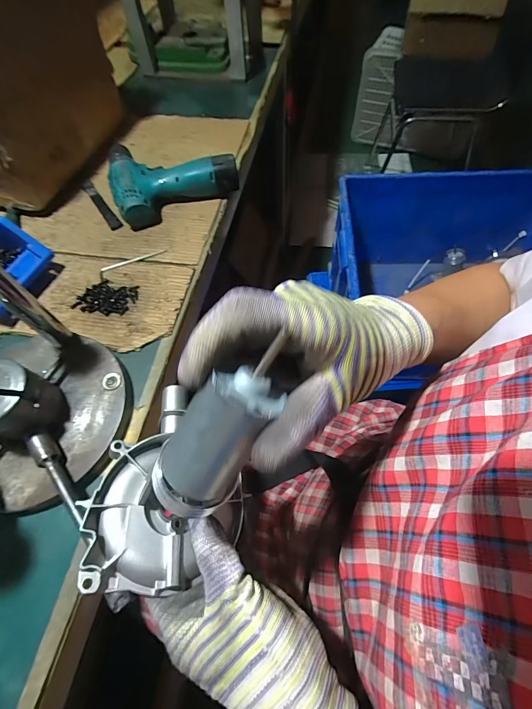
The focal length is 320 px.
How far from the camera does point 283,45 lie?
87.7 cm

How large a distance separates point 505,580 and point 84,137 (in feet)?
2.553

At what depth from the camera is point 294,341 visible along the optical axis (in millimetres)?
150

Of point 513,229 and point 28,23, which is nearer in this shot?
point 28,23

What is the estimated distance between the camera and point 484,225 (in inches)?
33.74

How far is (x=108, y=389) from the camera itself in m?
0.353

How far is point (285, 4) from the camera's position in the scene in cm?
102.5

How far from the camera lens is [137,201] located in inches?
18.67

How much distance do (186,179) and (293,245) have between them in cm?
100.0

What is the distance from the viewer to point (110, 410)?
34.3cm

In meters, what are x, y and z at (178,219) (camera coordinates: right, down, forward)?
(-0.140, -0.216, 0.514)

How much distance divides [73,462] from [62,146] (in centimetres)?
53.5

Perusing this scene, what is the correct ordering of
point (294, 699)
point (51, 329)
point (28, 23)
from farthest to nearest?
point (28, 23), point (51, 329), point (294, 699)

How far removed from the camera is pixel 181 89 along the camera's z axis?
76.6cm

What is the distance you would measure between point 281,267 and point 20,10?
3.654 ft

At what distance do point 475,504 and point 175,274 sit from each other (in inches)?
16.62

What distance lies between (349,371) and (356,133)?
211.6cm

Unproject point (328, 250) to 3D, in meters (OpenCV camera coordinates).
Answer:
(0.287, -0.480, 1.479)

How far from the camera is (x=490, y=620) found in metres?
0.136

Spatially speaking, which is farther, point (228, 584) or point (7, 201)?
point (7, 201)

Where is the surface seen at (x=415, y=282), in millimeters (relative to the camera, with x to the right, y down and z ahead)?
(443, -212, 953)

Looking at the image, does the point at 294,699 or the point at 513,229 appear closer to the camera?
the point at 294,699

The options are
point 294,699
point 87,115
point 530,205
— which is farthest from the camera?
point 530,205
